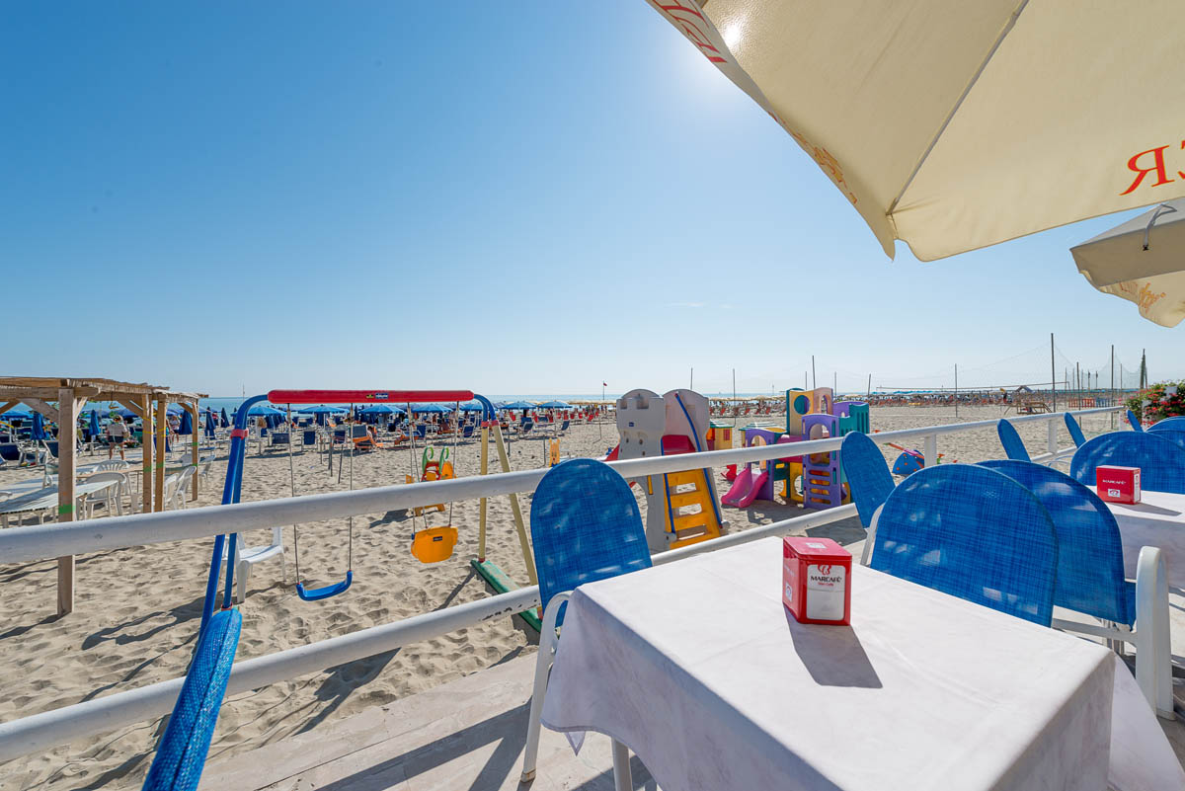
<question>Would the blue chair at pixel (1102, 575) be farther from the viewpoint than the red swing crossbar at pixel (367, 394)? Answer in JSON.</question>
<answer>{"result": false}</answer>
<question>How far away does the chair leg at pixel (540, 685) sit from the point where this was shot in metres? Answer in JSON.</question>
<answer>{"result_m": 1.92}</answer>
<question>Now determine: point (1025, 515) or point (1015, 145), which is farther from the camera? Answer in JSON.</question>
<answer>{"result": "point (1015, 145)"}</answer>
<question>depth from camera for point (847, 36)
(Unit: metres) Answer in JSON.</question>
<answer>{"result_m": 1.96}</answer>
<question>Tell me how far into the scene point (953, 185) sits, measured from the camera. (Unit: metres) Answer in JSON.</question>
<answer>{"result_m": 2.38}</answer>
